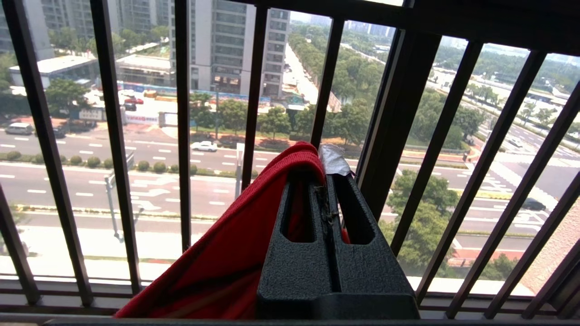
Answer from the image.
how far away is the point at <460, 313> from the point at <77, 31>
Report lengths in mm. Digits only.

978

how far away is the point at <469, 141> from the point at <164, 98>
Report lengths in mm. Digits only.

531

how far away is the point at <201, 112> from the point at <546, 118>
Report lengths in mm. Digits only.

602

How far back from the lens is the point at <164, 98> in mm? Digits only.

479

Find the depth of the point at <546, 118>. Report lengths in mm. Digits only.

531

